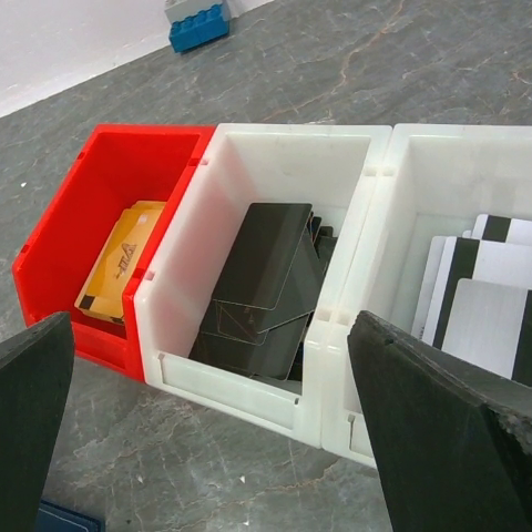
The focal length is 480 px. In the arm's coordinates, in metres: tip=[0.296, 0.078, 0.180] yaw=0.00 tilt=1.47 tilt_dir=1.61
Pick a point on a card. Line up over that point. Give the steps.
Card: at (503, 337)
Spot straight below the gripper: (310, 422)
Gap right in the image ≈ 0.103 m
Gap up in the image ≈ 0.039 m
Image right, in the arm's axes = (cos(yaw), sin(yaw)) = (cos(0.00), sin(0.00)) = (1.000, 0.000)
Image up, in the arm's axes = (-sin(yaw), cos(yaw)) = (0.000, 1.000)
Move = gap right × image right + gap up × image up = 0.103 × (1.000, 0.000) + 0.039 × (0.000, 1.000) = (0.103, 0.039) m
Goal = tip + move = (0.296, 0.078) + (0.103, 0.039) = (0.399, 0.117) m
Distance to move = √(0.103² + 0.039²) = 0.110 m
Lined up before the move (within 0.02 m)? 0.110 ≥ 0.02, so no
